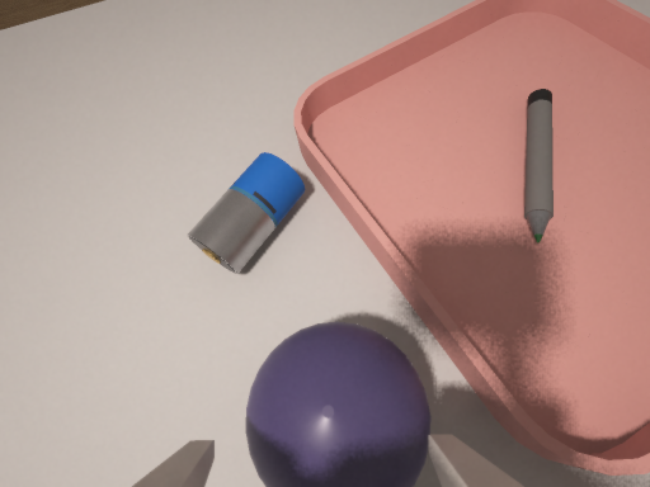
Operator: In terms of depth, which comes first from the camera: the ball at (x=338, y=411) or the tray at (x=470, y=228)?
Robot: The ball.
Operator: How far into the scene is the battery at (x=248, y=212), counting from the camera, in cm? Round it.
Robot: 18 centimeters.
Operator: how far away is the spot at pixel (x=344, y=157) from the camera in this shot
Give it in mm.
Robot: 222 millimeters.
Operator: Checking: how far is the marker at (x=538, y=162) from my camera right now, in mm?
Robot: 191 millimeters.
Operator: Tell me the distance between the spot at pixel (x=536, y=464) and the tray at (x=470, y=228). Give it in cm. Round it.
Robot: 11 centimeters.
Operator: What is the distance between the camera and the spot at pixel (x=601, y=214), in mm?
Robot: 187 millimeters.
